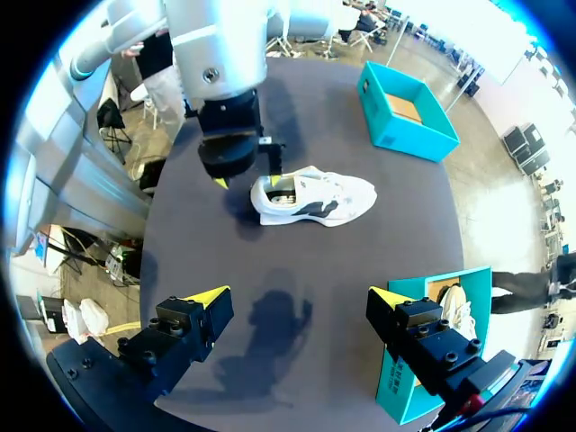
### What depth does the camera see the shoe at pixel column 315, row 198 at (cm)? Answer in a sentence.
The shoe at pixel column 315, row 198 is at a depth of 36.4 cm.

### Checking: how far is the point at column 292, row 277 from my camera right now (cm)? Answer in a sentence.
The point at column 292, row 277 sits 40.3 cm from the camera.

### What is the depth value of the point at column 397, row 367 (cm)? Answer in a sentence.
Looking through the camera, the point at column 397, row 367 is about 28.9 cm away.

